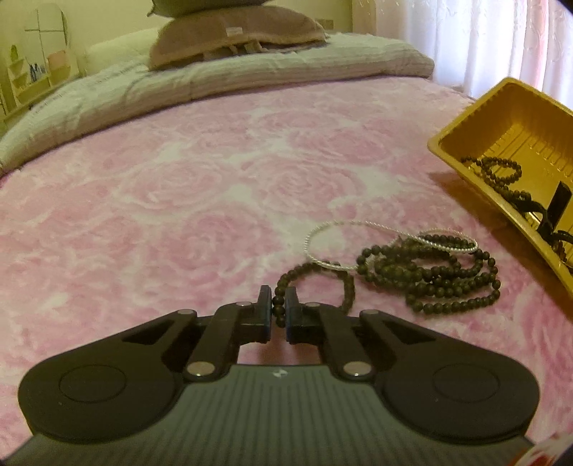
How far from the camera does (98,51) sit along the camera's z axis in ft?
3.676

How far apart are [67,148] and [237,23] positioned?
0.514 m

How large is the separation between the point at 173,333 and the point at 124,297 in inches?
5.59

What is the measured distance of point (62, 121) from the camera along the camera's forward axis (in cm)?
44.1

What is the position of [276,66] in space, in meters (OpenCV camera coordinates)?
(-0.007, -0.393, 0.569)

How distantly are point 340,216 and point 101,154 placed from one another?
0.427 metres

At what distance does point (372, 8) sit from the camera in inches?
52.45

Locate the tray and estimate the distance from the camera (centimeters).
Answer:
[460,154], 28.5 centimeters

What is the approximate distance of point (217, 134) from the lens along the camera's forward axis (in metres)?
0.406

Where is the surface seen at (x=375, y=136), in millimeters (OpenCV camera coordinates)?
(153, -144, 389)

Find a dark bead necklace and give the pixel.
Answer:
[430,276]

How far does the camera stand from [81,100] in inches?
18.23

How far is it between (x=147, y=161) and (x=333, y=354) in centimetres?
38.3

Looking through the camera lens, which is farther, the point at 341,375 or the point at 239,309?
the point at 239,309

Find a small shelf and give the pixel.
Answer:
(32, 79)

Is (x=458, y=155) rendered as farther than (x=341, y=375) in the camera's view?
Yes

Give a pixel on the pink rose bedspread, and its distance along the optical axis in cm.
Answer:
(179, 201), 27.9 cm

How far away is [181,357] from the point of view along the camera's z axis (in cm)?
7.3

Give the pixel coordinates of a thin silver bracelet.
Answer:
(370, 224)

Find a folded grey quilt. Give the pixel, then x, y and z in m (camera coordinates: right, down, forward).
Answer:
[251,79], at (-0.067, -0.353, 0.569)

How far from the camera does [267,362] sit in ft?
0.476

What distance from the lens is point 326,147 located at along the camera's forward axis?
1.183 feet

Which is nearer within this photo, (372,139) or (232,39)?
(372,139)
